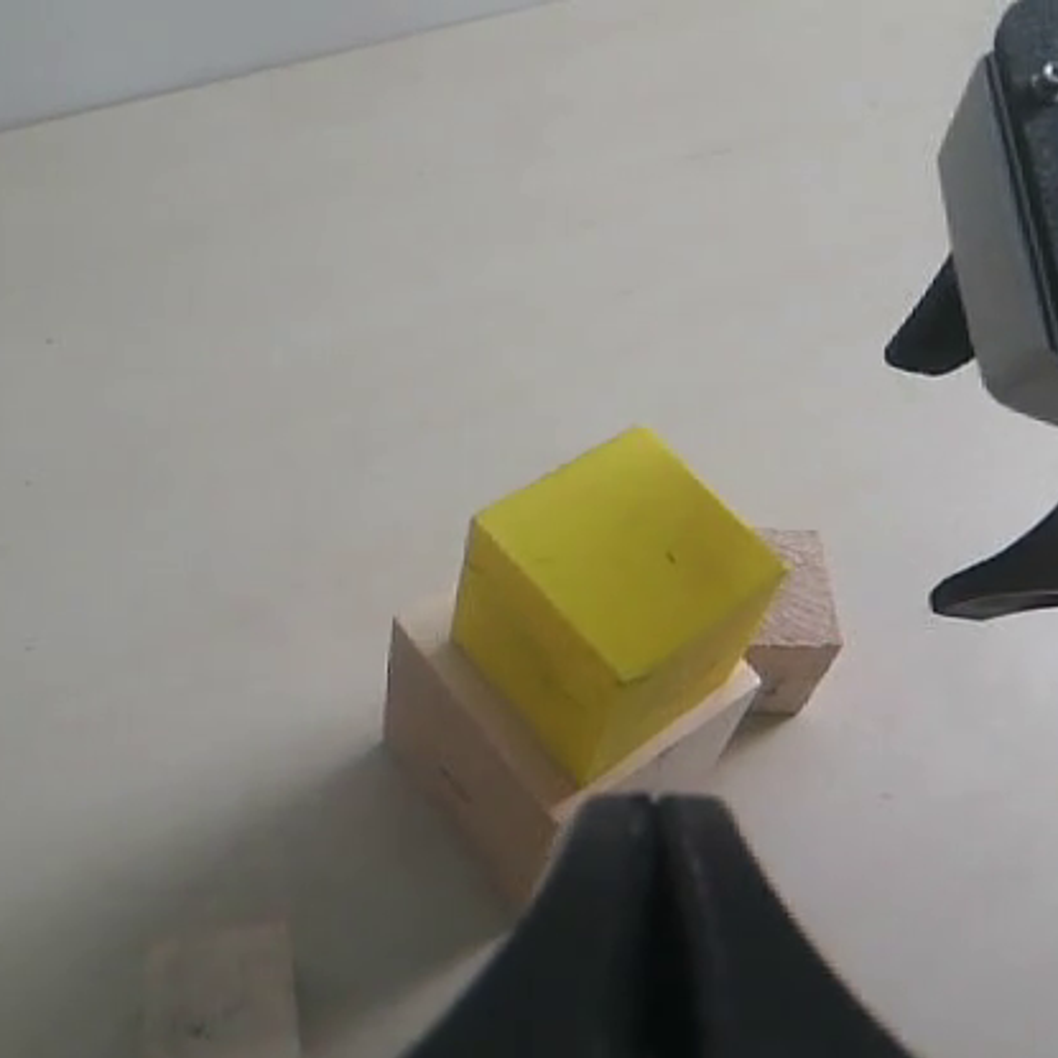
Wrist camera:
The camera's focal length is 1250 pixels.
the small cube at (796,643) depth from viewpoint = 43 centimetres
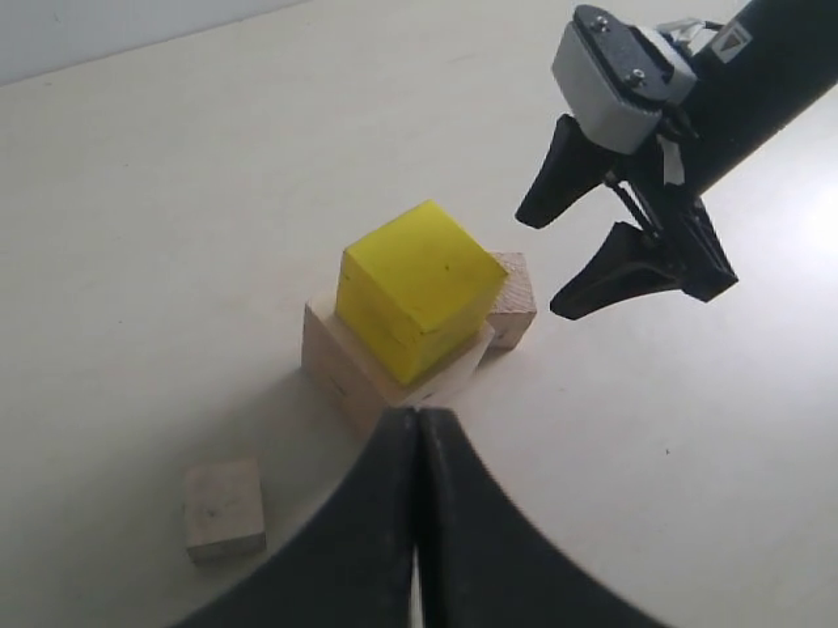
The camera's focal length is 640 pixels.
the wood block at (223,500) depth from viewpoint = 34 centimetres
